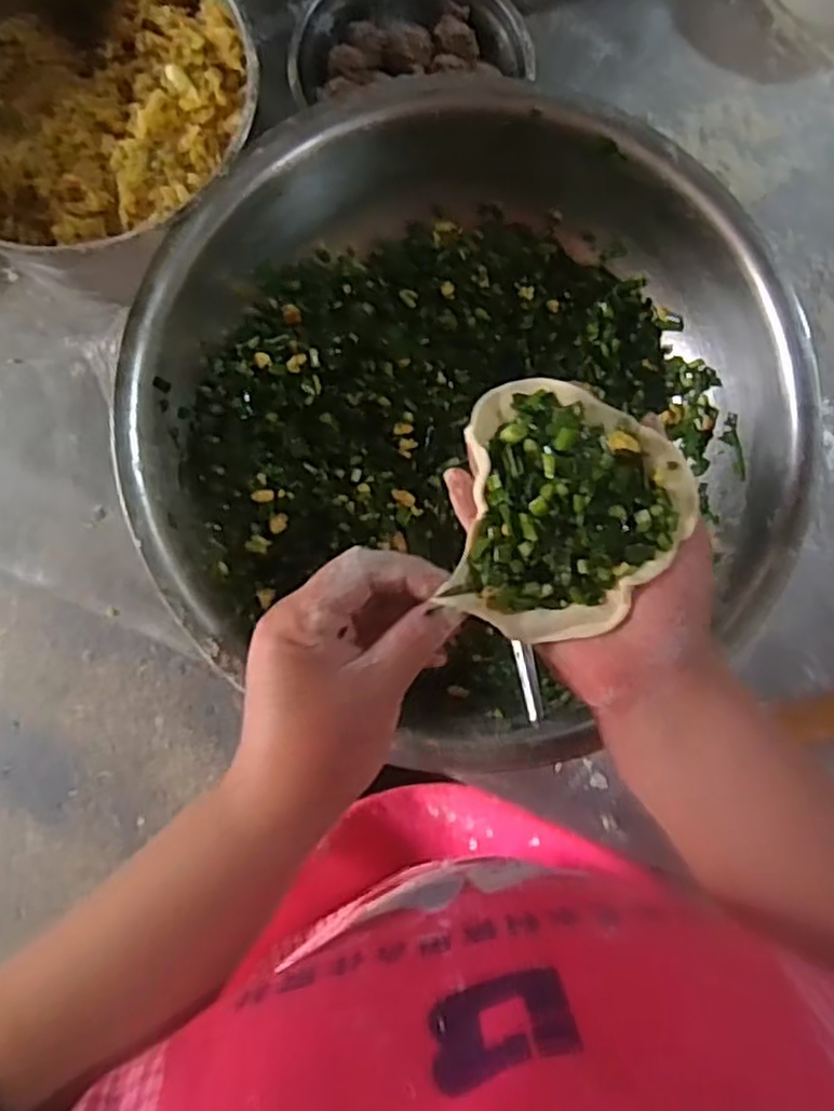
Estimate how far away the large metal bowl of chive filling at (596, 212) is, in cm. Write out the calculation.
Endpoints: (110, 424), (819, 424)
Actual size ≈ 44.7 cm
Size in the image = 819 - 110 = 709 px
Focal length ≈ 780 px
Distance = focal length * actual size / size in the image = 780 * 44.7 / 709 = 49.2 cm
